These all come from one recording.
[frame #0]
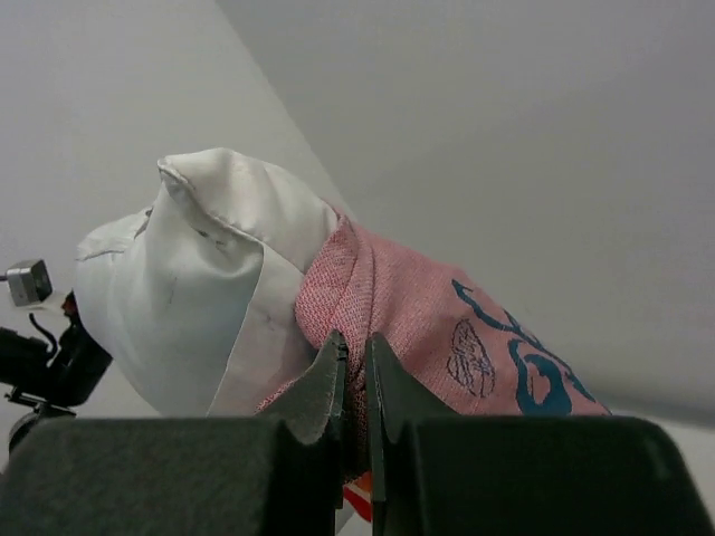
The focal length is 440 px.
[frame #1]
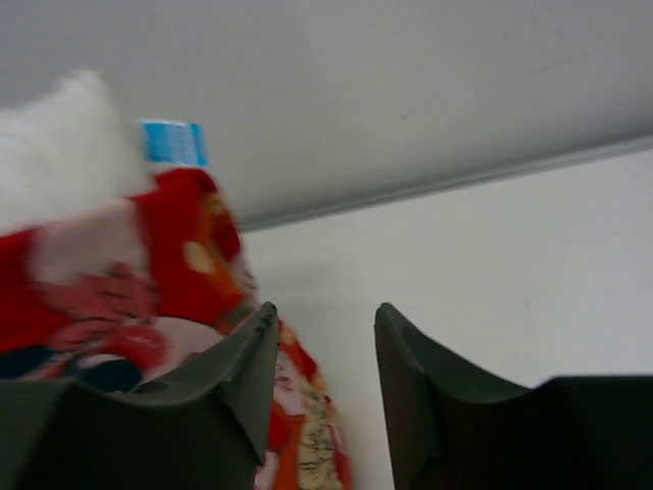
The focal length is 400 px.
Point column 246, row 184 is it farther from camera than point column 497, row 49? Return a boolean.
True
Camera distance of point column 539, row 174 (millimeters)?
606
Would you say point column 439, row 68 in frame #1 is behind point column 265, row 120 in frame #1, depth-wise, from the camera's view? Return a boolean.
False
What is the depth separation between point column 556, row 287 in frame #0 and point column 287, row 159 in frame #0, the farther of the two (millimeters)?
219
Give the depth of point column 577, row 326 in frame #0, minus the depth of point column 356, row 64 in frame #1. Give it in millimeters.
298
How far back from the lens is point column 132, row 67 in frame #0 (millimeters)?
817
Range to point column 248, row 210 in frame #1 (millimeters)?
912
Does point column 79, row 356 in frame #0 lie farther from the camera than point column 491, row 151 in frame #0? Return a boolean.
False
